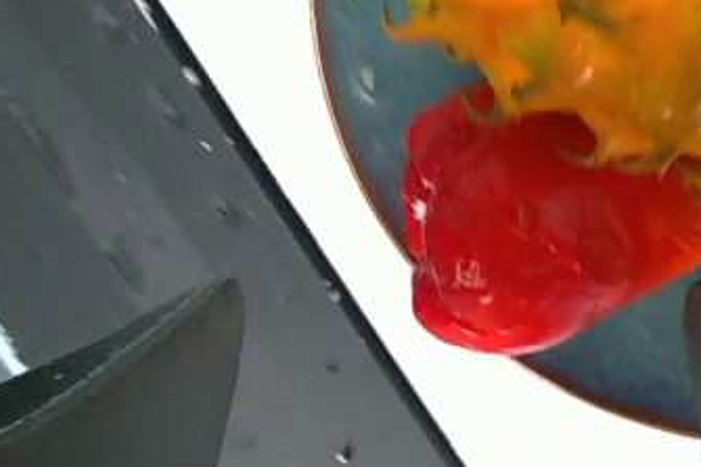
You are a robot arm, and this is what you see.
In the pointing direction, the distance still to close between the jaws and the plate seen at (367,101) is 2.6 inches.
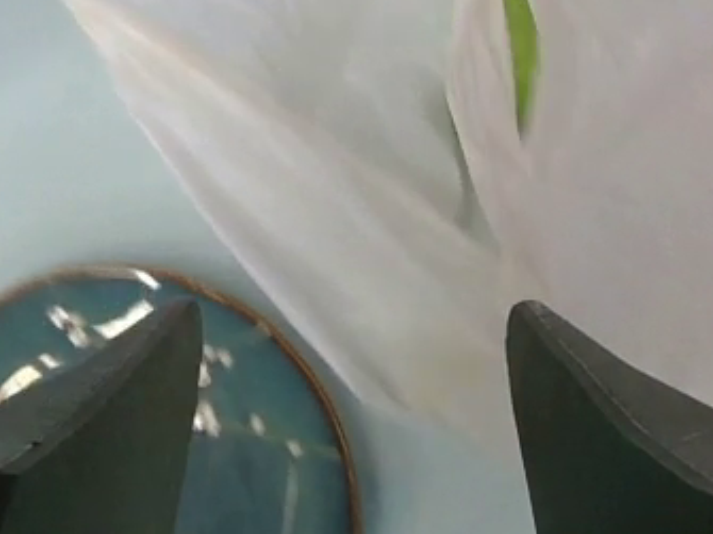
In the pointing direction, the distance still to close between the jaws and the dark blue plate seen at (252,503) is 1.8 inches.
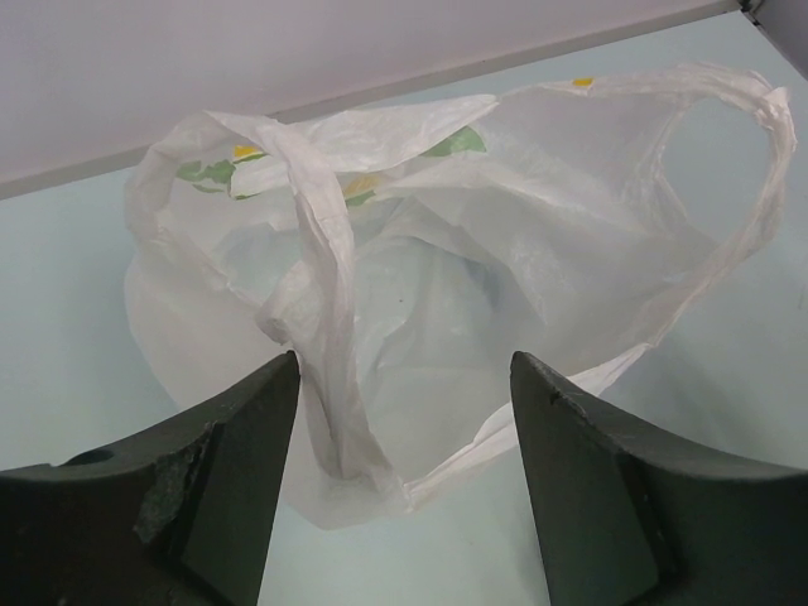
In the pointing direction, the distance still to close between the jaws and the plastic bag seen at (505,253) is 8.5 inches.
